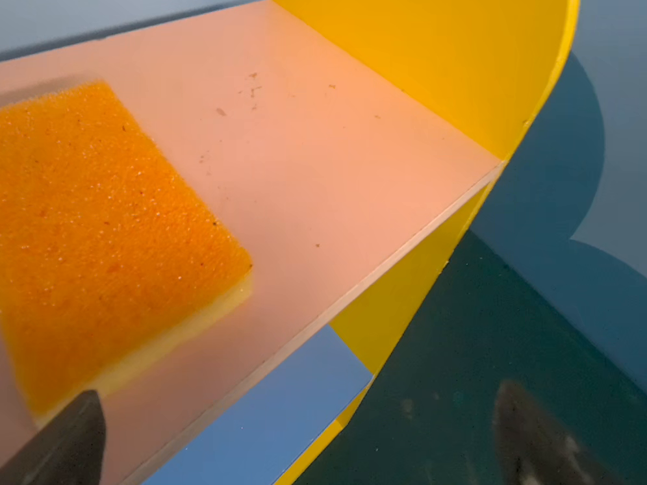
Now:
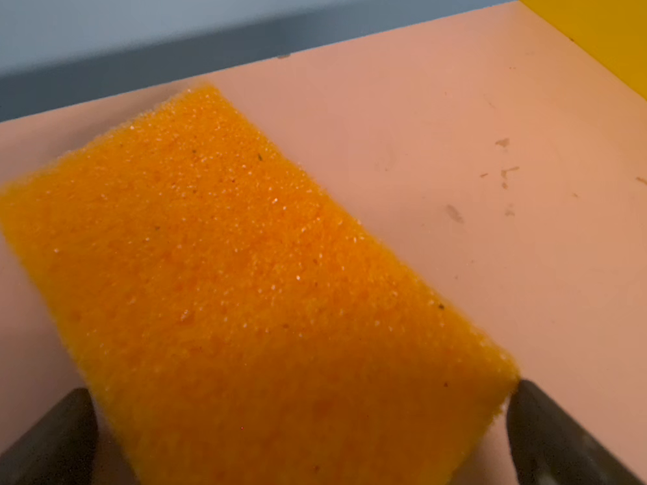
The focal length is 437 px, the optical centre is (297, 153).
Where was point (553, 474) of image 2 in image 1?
on the gripper
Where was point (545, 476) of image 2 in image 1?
on the gripper
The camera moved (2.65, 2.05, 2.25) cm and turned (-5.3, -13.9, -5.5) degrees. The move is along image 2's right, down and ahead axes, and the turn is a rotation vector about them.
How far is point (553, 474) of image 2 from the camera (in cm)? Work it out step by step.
Same point in image 1: it moves with the camera, so can't triangulate
Depth ≈ 7.4 cm
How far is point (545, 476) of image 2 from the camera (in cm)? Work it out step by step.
Same point in image 1: it moves with the camera, so can't triangulate
Depth ≈ 7.7 cm
